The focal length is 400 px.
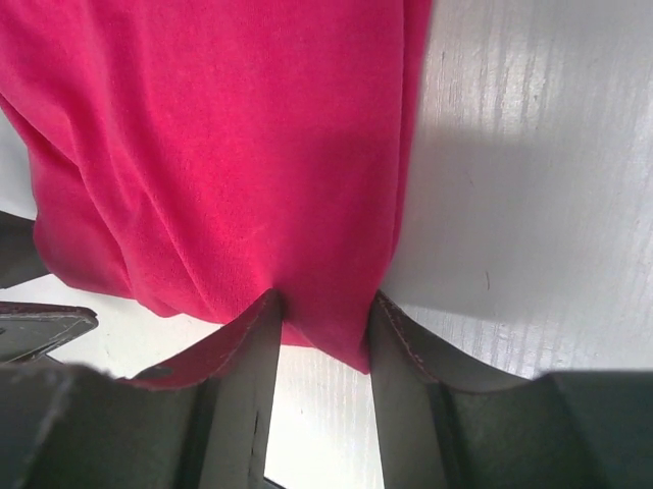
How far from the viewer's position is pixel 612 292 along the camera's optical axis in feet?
0.39

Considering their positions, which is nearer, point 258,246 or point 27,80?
point 258,246

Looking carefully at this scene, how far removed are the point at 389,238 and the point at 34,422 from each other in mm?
115

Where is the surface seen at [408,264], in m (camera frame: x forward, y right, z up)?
(0.146, 0.031, -0.006)

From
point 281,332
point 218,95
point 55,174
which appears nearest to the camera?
point 218,95

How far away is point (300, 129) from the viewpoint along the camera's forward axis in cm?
13.4

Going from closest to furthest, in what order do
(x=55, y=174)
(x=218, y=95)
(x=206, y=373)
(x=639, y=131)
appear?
(x=206, y=373) < (x=639, y=131) < (x=218, y=95) < (x=55, y=174)

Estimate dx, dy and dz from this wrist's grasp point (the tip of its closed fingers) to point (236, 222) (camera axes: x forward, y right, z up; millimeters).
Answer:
(9, -33, 27)

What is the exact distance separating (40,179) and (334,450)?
8.31 inches

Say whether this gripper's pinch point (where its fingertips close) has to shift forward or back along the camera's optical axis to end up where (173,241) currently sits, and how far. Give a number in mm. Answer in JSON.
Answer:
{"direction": "forward", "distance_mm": 20}

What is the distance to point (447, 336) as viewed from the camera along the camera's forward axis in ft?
0.50

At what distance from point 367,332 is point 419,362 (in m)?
0.07

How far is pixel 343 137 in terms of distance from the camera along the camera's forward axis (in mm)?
128

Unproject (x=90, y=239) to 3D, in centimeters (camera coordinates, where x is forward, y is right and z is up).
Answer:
(20.9, -12.2, 0.3)

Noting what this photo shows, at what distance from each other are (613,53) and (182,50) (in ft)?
0.43

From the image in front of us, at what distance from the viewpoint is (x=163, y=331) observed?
0.803 feet

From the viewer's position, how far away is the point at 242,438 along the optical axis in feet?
0.30

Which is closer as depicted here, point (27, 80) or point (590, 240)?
point (590, 240)

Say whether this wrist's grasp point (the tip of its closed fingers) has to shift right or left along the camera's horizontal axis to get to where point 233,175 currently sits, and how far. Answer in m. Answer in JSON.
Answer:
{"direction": "left", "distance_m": 0.033}

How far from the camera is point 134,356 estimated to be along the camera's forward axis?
273 mm

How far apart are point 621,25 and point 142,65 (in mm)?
153

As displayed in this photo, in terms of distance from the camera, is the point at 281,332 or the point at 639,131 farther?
the point at 281,332

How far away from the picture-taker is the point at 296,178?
0.462ft

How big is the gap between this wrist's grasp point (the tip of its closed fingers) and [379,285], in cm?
2.3

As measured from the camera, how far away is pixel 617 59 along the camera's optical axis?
0.10 m

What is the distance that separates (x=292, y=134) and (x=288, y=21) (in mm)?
34

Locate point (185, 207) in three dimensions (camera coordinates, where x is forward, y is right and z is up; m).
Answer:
(0.165, -0.057, 0.016)
